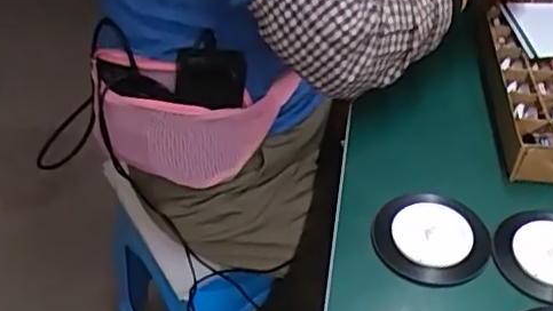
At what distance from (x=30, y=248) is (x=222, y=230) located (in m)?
0.97

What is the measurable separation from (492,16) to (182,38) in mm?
364

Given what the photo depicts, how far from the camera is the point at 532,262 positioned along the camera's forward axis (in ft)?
1.79

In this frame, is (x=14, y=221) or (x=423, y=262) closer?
(x=423, y=262)

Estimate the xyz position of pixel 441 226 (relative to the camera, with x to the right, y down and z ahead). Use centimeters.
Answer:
(14.4, 6.2, 56.5)

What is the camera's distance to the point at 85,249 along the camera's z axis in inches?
62.23

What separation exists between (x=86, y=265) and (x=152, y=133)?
3.037ft

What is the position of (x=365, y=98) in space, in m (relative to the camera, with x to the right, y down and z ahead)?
(0.091, -0.057, 0.668)

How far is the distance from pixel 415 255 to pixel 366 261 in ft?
0.14

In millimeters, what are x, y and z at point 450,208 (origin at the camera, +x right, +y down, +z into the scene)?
(155, 47, 575)

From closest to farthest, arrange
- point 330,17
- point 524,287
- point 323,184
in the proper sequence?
point 524,287 → point 330,17 → point 323,184

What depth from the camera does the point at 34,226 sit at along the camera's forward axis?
1.60 m

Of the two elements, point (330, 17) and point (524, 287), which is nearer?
point (524, 287)

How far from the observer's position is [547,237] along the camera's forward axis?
560mm

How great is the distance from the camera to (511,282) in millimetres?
534

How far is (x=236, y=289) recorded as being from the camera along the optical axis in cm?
91.1

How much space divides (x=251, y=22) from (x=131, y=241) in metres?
0.56

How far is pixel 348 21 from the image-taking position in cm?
59.7

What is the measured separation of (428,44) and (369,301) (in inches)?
10.97

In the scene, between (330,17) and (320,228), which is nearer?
(330,17)

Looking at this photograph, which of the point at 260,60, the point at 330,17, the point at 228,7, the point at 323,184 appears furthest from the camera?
the point at 323,184

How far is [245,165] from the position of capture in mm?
790

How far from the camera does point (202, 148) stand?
2.489 feet
